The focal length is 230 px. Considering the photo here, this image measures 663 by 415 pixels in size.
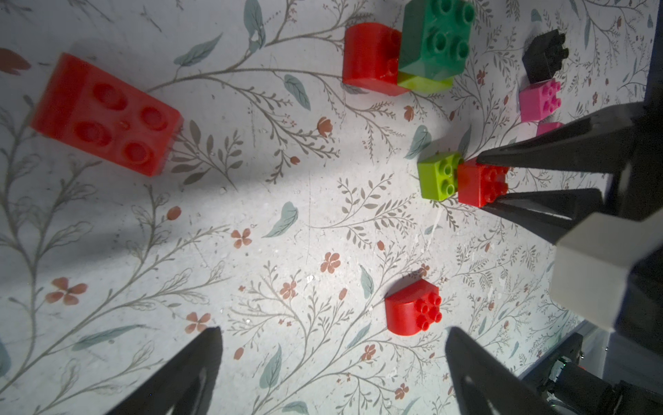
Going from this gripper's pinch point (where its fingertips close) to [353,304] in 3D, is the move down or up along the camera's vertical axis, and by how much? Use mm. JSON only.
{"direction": "down", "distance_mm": 26}

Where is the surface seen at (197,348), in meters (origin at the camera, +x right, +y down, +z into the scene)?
(-0.046, 0.046, 0.081)

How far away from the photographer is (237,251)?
148mm

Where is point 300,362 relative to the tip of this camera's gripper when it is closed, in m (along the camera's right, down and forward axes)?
(-0.024, 0.063, 0.086)

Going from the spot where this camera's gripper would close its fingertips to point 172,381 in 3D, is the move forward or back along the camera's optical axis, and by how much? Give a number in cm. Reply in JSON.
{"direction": "back", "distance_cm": 2.8}

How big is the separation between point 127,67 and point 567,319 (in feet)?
2.161

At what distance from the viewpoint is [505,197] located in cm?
19.3

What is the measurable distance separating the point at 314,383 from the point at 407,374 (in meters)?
0.111

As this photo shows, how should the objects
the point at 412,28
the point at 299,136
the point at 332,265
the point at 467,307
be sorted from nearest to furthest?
the point at 412,28
the point at 299,136
the point at 332,265
the point at 467,307

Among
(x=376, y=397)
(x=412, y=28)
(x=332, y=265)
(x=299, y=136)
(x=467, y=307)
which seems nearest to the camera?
(x=412, y=28)

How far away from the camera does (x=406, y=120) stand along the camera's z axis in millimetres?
192

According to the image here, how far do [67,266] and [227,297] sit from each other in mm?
77

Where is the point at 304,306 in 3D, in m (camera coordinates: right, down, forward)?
(-0.020, 0.070, 0.175)

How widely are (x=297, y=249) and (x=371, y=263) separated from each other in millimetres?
68

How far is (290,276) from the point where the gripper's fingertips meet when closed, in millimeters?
77

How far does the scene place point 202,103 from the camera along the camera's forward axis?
12.8cm

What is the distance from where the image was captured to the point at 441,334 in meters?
0.257

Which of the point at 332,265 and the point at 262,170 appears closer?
the point at 262,170

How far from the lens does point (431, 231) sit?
226mm

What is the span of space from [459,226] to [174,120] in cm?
25.3

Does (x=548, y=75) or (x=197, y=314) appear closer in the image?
(x=197, y=314)

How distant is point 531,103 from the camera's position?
249 mm

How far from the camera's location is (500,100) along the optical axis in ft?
0.796

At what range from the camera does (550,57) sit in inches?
9.33

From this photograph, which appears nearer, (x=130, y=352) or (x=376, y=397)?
(x=130, y=352)

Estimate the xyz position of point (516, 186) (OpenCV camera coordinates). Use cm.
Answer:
(22.4, -2.3, 27.9)

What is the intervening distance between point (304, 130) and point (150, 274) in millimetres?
120
